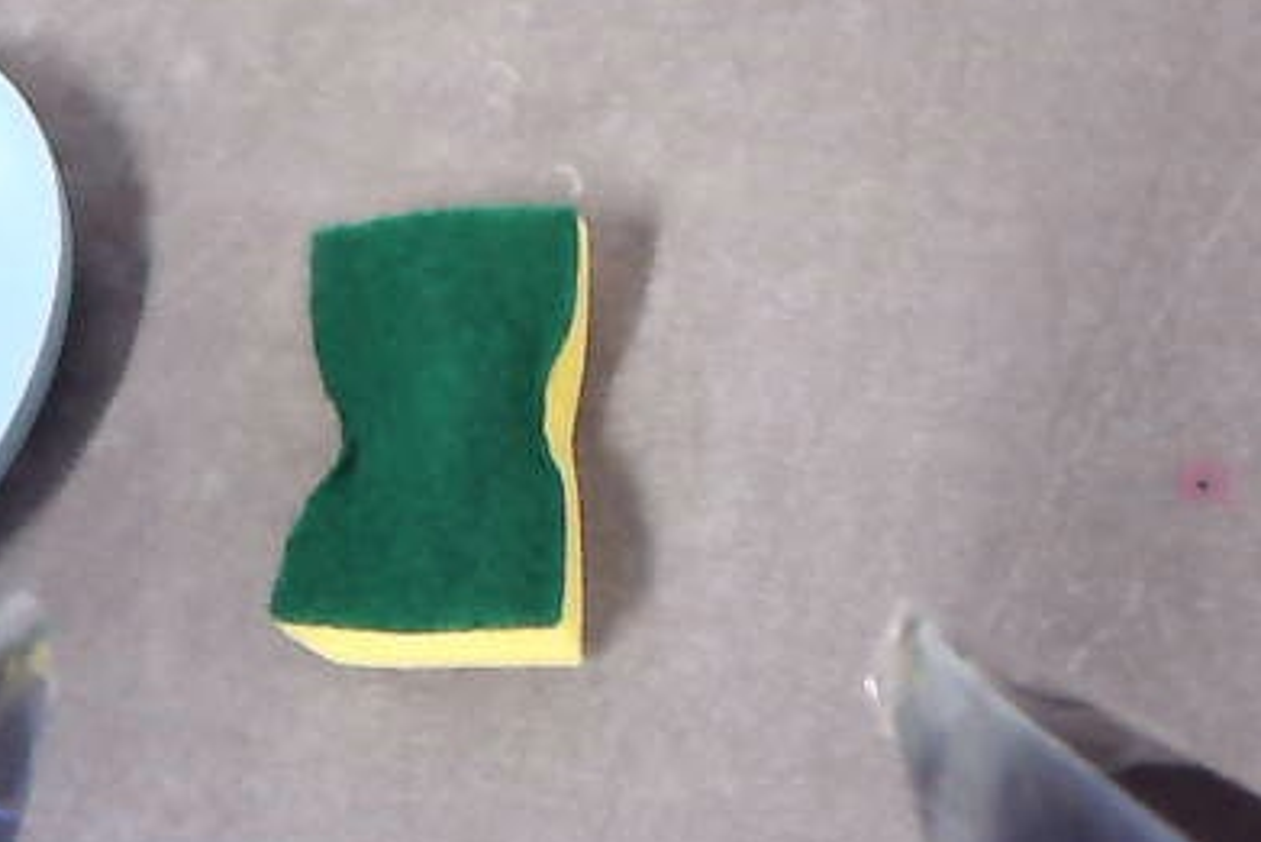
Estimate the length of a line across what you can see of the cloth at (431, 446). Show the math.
Real size ~ 10.3 cm
Edges: (428, 666), (436, 211)
Size in the image = sqrt((436 - 428)**2 + (666 - 211)**2) = 455 px
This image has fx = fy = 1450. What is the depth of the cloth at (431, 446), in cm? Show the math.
Depth = focal length * real size / size in the image = 1450 * 10.3 / 455 = 32.8 cm
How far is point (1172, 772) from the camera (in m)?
0.079
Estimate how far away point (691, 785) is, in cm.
30.7
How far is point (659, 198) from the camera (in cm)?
36.2
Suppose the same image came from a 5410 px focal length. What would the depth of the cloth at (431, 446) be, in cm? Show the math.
Depth = focal length * real size / size in the image = 5410 * 10.3 / 455 = 122.5 cm
